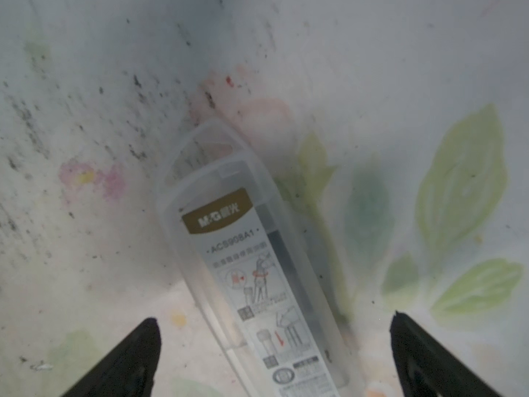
Required end-effector translation to the white label at pixel [235, 249]? Roughly is fine. Don't use digits.
one centimetre to the left, three centimetres up and one centimetre forward
